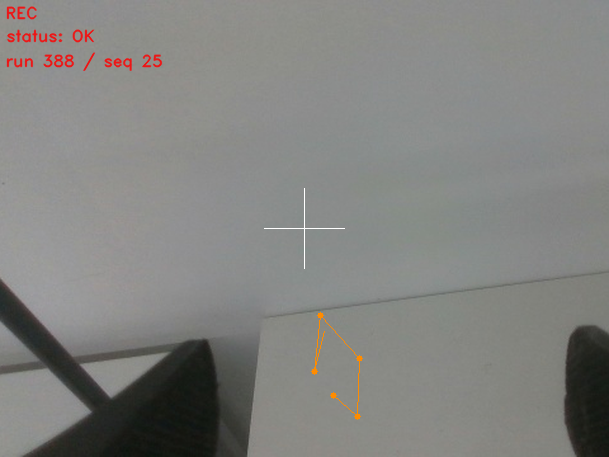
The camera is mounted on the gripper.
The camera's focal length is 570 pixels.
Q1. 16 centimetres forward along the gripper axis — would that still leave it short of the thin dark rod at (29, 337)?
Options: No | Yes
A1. Yes

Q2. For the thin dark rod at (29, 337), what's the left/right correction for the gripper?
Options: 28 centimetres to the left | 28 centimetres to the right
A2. 28 centimetres to the left

